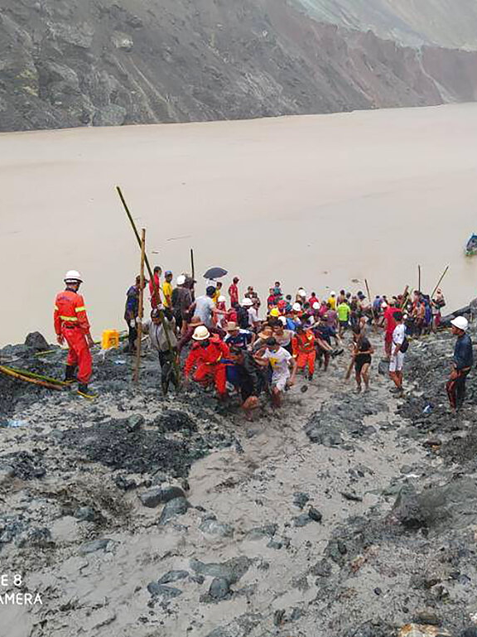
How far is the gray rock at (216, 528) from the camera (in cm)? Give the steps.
Edges: (200, 525), (232, 531)
Real size ≈ 27.7 cm
Apparent size = √((232 - 200)² + (531 - 525)²) = 33 px
Focal length ≈ 580 px
Depth = focal length × real size / apparent size = 580 × 27.7 / 33 = 486.8 cm
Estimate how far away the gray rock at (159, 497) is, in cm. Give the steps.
Edges: (141, 502), (182, 488)
Real size ≈ 39.2 cm
Apparent size = √((182 - 141)² + (502 - 488)²) = 43 px
Depth = focal length × real size / apparent size = 580 × 39.2 / 43 = 528.7 cm
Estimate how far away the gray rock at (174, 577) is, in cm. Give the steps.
Edges: (157, 581), (189, 573)
Real size ≈ 24.4 cm
Apparent size = √((189 - 157)² + (581 - 573)²) = 33 px
Depth = focal length × real size / apparent size = 580 × 24.4 / 33 = 428.8 cm
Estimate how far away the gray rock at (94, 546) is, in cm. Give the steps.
Edges: (78, 550), (111, 541)
Real size ≈ 27.1 cm
Apparent size = √((111 - 78)² + (550 - 541)²) = 34 px
Depth = focal length × real size / apparent size = 580 × 27.1 / 34 = 462.3 cm
